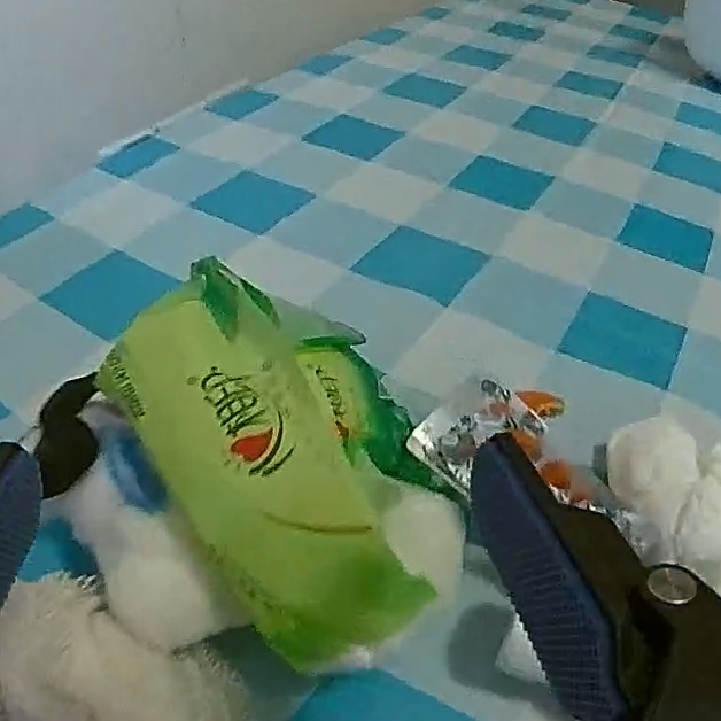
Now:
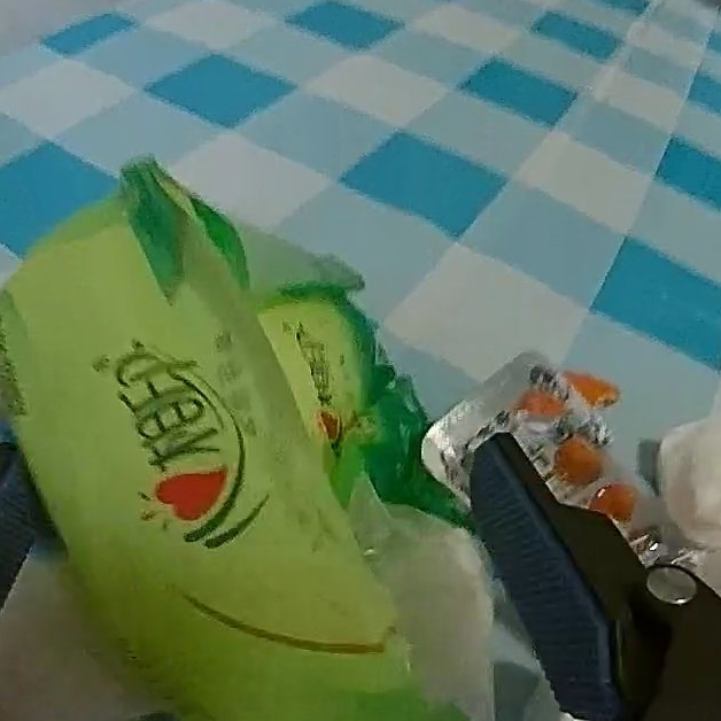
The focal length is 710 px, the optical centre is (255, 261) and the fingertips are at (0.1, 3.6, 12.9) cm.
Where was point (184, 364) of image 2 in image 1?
[243, 377]
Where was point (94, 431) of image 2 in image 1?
[189, 418]
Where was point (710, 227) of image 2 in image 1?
[665, 276]
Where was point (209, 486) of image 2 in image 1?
[263, 442]
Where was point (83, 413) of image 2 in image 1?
[181, 409]
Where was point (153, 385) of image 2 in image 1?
[225, 389]
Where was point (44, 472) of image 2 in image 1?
[155, 446]
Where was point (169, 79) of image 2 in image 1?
[210, 195]
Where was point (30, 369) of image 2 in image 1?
[144, 387]
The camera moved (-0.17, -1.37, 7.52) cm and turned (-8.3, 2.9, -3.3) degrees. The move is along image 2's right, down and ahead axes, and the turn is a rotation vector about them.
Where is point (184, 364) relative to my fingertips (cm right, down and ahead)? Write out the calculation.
Match in image 1: (243, 377)
Lens distortion: small
Without the rotation = (243, 377) rotated by (8.3, -2.9, 3.3) degrees = (204, 271)
Shift in y = 271 − 364 = -93 px
Pixels from centre = 271 − 261 = 10 px
Depth = (focal length × move down − pixels from centre × move ahead) / shift = (710 × (-1.37) − 10 × 7.52) / (-93) = (-972.7 − 75.2) / (-93) = -1047.9 / (-93) = 11.3 cm
Right of the camera = (x − centre x) × depth / focal length = (184 − 255) × 11.3 / 710 = -1.1 cm
Down from the camera = (y − centre y) × depth / focal length = (364 − 261) × 11.3 / 710 = 1.6 cm
Offset = (right, down, depth) − fingertips = (-1.1, 1.6, 11.3) − (0.1, 3.6, 12.9) = (-1.2, -2.0, -1.6) cm
Between the fingers? no
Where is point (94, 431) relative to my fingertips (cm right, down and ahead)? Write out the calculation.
Match in image 1: (189, 418)
Lens distortion: small
Without the rotation = (189, 418) rotated by (8.3, -2.9, 3.3) degrees = (148, 308)
Shift in y = 308 − 431 = -123 px
Pixels from centre = 308 − 261 = 47 px
Depth = (focal length × move down − pixels from centre × move ahead) / shift = (710 × (-1.37) − 47 × 7.52) / (-123) = (-972.7 − 353.44) / (-123) = -1326.14 / (-123) = 10.8 cm
Right of the camera = (x − centre x) × depth / focal length = (94 − 255) × 10.8 / 710 = -2.4 cm
Down from the camera = (y − centre y) × depth / focal length = (431 − 261) × 10.8 / 710 = 2.6 cm
Offset = (right, down, depth) − fingertips = (-2.4, 2.6, 10.8) − (0.1, 3.6, 12.9) = (-2.5, -1.0, -2.1) cm
Between the fingers? maybe
